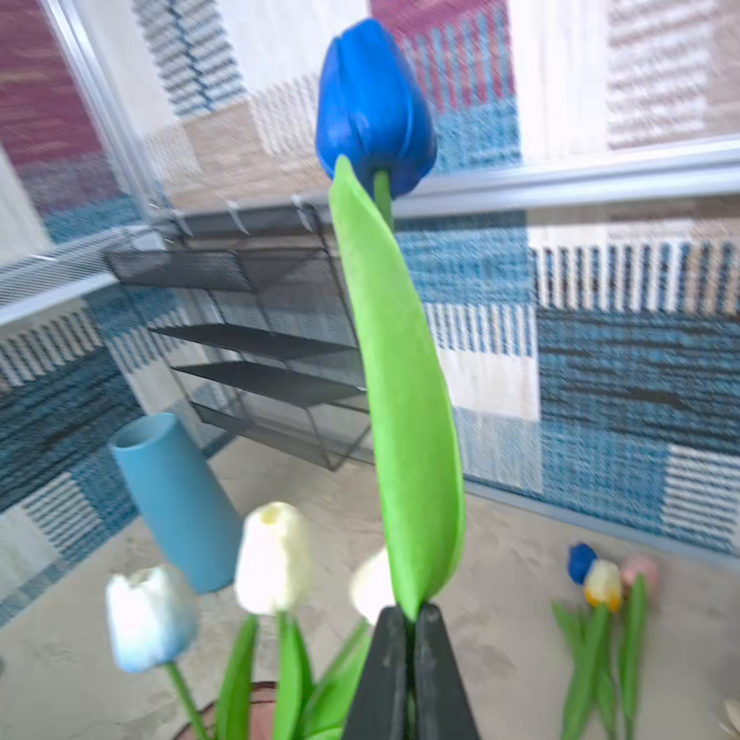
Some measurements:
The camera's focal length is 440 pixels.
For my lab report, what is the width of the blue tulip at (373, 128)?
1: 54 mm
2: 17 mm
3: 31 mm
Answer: 3
